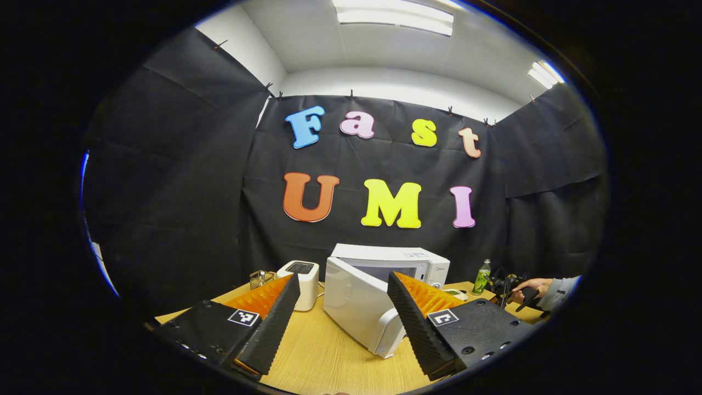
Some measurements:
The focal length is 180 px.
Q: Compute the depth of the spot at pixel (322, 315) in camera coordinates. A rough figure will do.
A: Around 45 cm.
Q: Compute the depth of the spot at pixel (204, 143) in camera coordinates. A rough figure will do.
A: Around 58 cm.
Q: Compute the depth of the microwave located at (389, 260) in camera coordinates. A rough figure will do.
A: Around 48 cm.
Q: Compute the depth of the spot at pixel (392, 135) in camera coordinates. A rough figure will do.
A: Around 99 cm.
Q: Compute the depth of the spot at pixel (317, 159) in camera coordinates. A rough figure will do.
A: Around 96 cm.
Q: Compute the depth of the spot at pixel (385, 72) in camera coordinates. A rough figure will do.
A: Around 130 cm.
